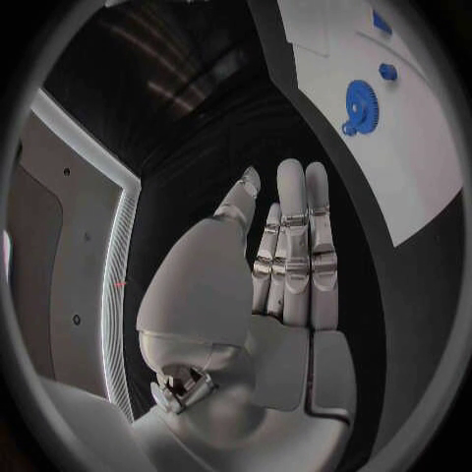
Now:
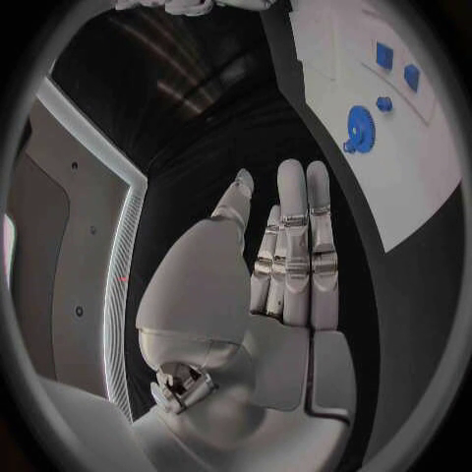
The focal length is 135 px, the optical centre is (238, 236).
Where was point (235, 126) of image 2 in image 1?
[228, 121]
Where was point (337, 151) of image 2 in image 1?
[336, 136]
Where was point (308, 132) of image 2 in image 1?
[302, 123]
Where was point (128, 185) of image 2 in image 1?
[121, 188]
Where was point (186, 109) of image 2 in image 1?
[177, 107]
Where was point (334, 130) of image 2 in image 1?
[331, 113]
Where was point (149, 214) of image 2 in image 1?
[144, 216]
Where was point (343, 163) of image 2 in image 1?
[343, 148]
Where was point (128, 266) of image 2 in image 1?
[124, 270]
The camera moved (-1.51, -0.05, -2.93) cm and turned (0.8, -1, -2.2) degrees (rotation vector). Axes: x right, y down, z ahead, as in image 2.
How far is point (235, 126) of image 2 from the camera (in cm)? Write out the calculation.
Match in image 1: (228, 121)
Lens distortion: too large to triangulate
Depth by eye ≈ 103.6 cm
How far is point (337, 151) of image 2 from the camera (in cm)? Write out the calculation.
Match in image 1: (336, 136)
Lens distortion: too large to triangulate
Depth by eye ≈ 23.6 cm
